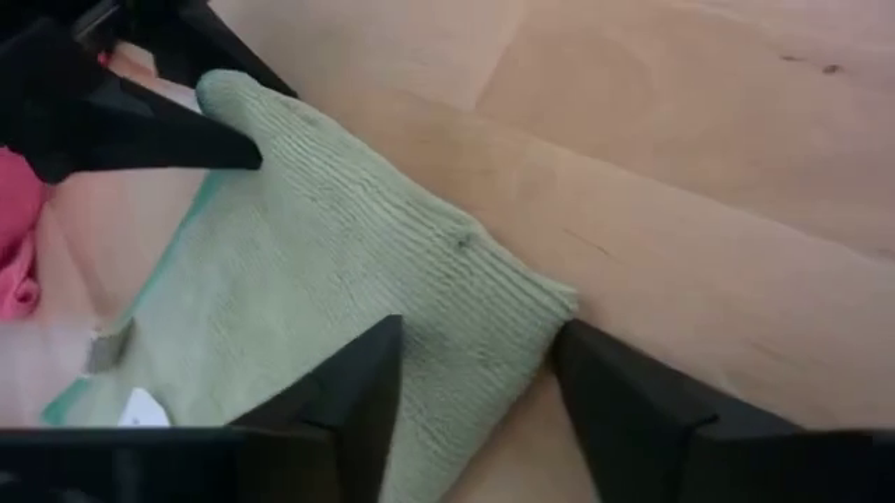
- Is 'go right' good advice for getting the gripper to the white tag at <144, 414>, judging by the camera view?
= no
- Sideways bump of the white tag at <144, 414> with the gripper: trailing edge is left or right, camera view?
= right
